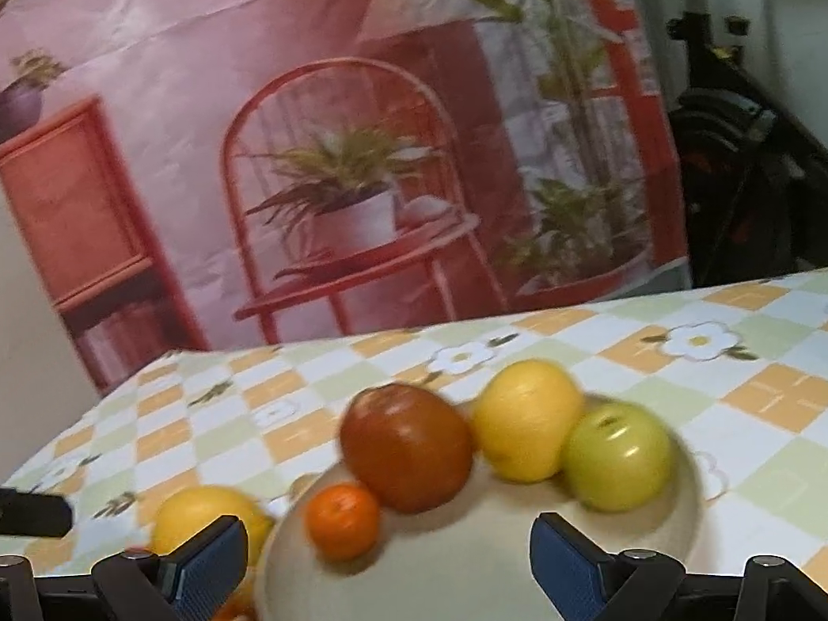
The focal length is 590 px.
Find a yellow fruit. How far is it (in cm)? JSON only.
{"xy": [528, 408], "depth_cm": 25.7}
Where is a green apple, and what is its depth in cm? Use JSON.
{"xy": [621, 455], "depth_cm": 22.3}
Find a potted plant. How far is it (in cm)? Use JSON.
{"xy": [335, 204], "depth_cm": 94.5}
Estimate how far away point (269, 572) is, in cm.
25.3
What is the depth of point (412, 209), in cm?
99.0
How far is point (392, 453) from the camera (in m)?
0.27
